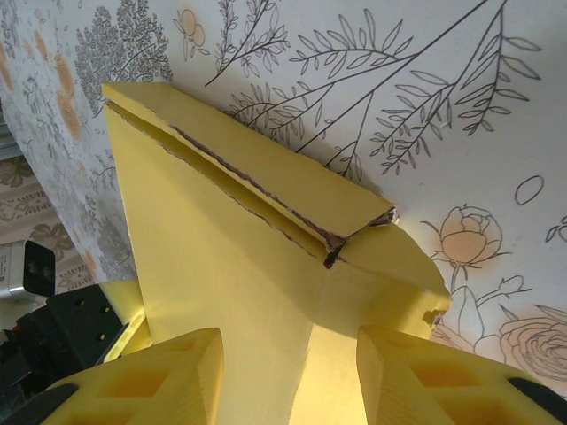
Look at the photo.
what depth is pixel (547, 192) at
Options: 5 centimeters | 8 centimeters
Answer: 8 centimeters
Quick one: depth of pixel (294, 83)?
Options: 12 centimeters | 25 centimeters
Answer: 12 centimeters
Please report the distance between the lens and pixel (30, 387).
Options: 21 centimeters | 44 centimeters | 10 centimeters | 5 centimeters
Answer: 21 centimeters
